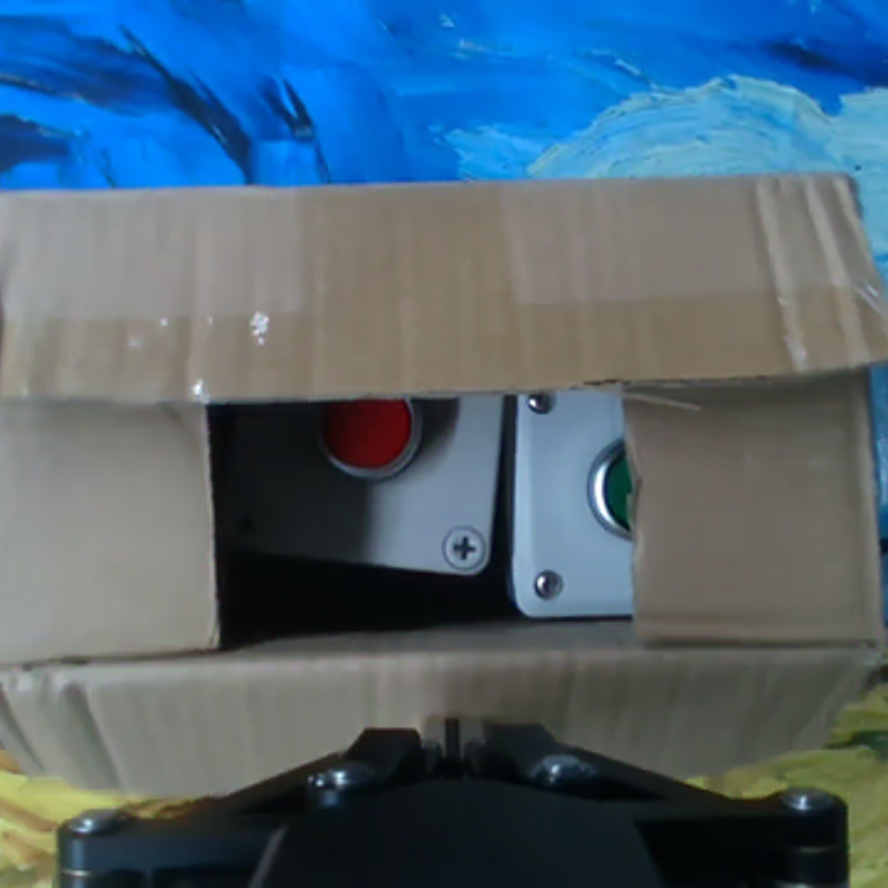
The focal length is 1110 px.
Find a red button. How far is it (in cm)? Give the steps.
Position in the image: (373, 432)
Edge pixels: (321, 440), (420, 440)
Span in the image = 420 - 321 = 99 px
Actual span ≈ 2.6 cm
Depth = focal length * actual span / span in the image = 1110 * 2.6 / 99 = 29.2 cm
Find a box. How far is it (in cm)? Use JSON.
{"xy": [415, 282], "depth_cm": 24.3}
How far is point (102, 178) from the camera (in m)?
0.395
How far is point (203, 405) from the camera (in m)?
0.245
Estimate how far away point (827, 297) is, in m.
0.243
